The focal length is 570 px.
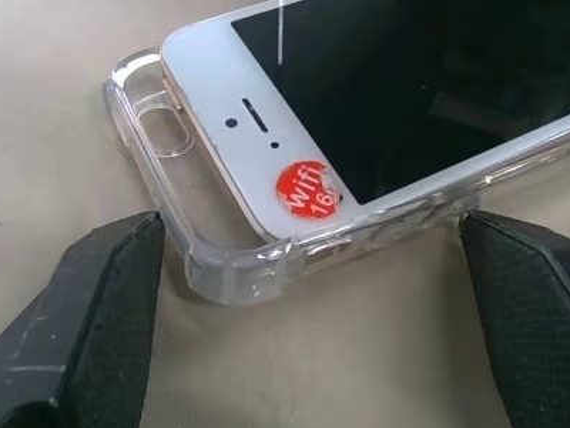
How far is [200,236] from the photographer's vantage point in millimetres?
97

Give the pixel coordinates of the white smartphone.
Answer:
(451, 63)

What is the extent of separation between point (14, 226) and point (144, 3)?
68 millimetres

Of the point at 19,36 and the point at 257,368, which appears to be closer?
the point at 257,368

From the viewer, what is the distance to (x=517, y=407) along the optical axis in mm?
81

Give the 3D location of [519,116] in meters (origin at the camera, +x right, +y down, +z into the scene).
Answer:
(0.042, -0.018, 0.102)

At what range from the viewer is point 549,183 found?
11.4cm

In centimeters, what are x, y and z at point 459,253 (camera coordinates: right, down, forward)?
(3.3, 0.7, 10.7)

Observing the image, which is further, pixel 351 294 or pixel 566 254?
pixel 351 294

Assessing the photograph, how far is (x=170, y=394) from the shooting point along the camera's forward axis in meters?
0.091

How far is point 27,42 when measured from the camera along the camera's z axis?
131 mm

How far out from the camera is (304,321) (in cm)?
9.9

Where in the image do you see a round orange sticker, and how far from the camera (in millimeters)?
(301,189), 95 millimeters

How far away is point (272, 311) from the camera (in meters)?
0.100

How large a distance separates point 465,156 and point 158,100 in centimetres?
6.3

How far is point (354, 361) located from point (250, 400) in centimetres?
1.9

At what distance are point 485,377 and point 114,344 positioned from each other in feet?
0.198

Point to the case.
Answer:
[223,256]

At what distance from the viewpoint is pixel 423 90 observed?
10.7cm

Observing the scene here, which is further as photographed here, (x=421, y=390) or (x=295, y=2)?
(x=295, y=2)
